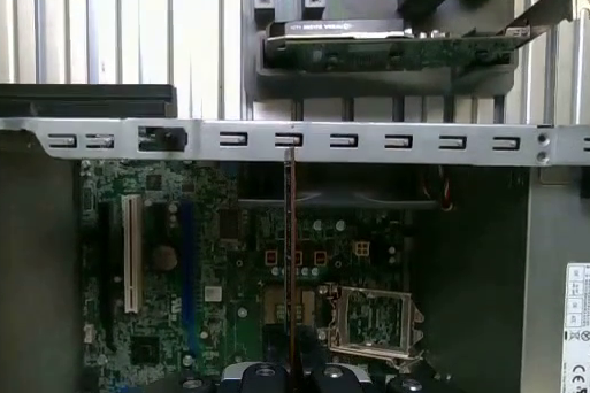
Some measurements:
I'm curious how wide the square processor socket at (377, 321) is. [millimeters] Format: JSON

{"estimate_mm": 61}

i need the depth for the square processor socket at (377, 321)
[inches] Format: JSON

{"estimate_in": 13.7}

